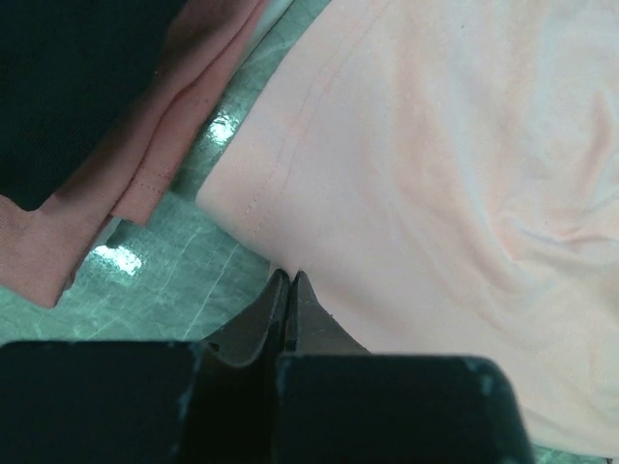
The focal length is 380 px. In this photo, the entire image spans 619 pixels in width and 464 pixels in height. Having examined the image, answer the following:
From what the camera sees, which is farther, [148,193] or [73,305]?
[73,305]

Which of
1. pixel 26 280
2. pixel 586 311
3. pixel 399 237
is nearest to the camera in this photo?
pixel 26 280

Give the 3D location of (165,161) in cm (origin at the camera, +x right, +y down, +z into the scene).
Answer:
(-5.4, -2.8, 14.3)

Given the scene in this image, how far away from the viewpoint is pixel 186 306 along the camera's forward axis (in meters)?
0.202

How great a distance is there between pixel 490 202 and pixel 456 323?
7.9 centimetres

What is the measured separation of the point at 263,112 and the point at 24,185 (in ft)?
0.375

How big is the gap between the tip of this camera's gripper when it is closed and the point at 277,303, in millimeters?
42

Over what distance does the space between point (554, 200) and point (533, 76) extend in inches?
3.17

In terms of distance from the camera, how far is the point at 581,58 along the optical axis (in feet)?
0.782

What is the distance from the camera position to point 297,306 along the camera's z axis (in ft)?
0.338

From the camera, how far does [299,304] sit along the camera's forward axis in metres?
0.105

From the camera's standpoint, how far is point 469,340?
244 millimetres

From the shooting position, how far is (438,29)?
0.210 m

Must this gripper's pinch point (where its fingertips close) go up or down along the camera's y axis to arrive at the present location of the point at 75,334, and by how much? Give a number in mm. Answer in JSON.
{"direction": "down", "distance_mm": 33}

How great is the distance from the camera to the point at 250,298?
21.0 centimetres

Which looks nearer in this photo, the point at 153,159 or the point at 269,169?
the point at 153,159

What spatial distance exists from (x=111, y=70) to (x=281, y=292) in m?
0.075

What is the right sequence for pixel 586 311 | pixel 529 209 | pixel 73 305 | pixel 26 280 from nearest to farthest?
pixel 26 280
pixel 73 305
pixel 529 209
pixel 586 311

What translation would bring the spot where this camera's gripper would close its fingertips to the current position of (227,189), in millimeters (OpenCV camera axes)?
(-33, -39, 34)

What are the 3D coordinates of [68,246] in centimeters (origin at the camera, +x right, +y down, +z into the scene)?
(-8.1, 0.4, 12.6)

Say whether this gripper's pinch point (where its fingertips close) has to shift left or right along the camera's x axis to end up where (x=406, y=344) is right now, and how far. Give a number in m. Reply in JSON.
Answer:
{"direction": "right", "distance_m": 0.066}

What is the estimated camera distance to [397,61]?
0.205m

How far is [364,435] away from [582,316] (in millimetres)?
307

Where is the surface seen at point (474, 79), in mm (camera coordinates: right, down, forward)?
(98, -91, 221)

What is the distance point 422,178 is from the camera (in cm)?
21.8

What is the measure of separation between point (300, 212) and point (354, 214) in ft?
0.106

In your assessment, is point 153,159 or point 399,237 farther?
point 399,237
